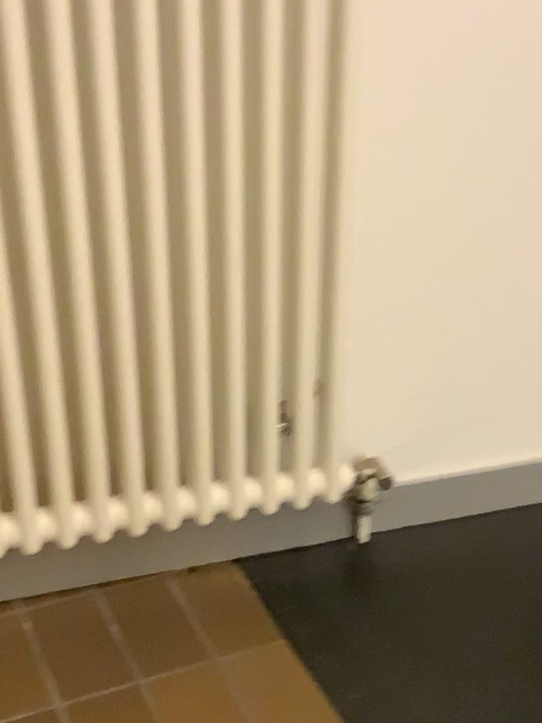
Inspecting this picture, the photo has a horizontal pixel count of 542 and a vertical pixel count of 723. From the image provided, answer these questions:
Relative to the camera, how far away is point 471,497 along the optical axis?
1.76m

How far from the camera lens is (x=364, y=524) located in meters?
1.69

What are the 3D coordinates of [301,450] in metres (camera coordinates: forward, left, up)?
(1.53, -0.04, -0.12)

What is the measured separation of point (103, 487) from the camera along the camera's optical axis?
4.89 ft

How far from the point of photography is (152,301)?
1421 millimetres

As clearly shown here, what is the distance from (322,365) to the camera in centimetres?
151

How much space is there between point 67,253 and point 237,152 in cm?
23

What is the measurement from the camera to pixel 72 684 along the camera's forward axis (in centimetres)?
142

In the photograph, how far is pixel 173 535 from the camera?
1599mm

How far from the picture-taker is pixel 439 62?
145 cm

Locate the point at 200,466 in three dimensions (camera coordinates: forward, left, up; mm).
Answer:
(1515, 95, -140)

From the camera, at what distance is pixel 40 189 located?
1296 millimetres

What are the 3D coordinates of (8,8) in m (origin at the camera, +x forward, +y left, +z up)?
(1.20, 0.27, 0.36)
